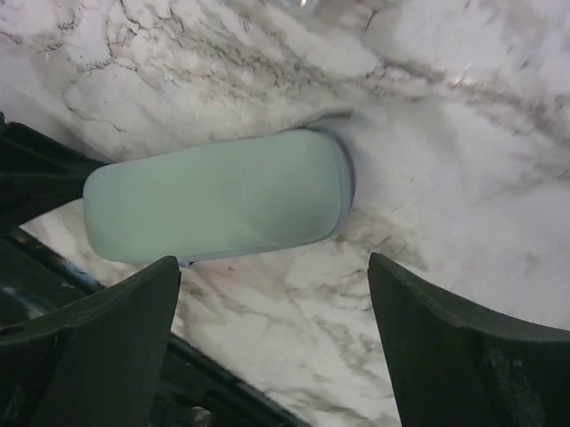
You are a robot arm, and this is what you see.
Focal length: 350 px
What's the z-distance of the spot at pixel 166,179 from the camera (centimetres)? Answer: The depth is 20.9 centimetres.
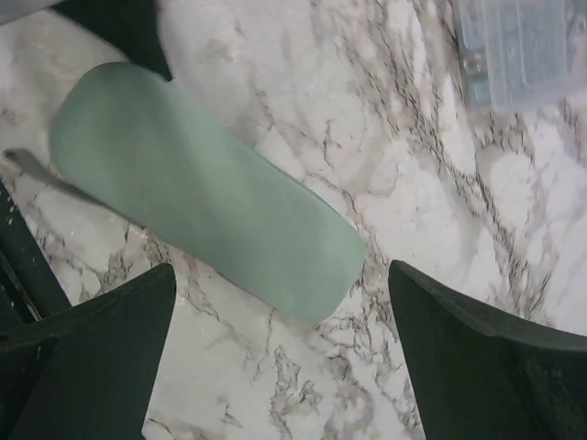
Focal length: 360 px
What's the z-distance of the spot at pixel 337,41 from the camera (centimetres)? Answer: The depth is 23.0 centimetres.
